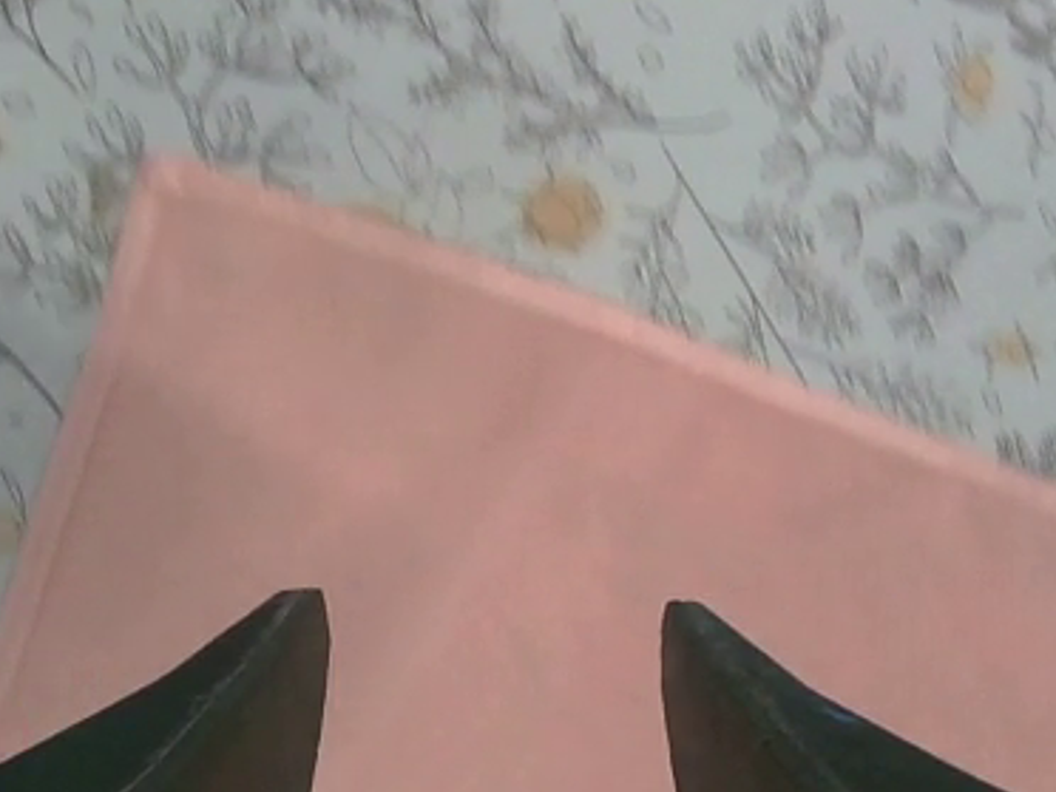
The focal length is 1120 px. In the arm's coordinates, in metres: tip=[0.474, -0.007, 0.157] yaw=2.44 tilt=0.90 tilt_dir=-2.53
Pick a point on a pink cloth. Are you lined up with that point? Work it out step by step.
Pink cloth: at (330, 401)
Going straight down, the gripper lands at: (327, 551)
Gap right in the picture ≈ 0.001 m
Gap up in the picture ≈ 0.038 m
Picture right, in the arm's axes = (cos(yaw), sin(yaw)) = (cos(2.44), sin(2.44)) = (-0.764, 0.645)
Picture up, in the arm's axes = (-sin(yaw), cos(yaw)) = (-0.645, -0.764)
Move = gap right × picture right + gap up × picture up = 0.001 × (-0.764, 0.645) + 0.038 × (-0.645, -0.764) = (-0.025, -0.028) m
Target = tip + move = (0.474, -0.007) + (-0.025, -0.028) = (0.449, -0.035) m
Distance to move = √((-0.025)² + (-0.028)²) = 0.038 m
Lined up (within 0.02 m)? 0.038 ≥ 0.02, so no
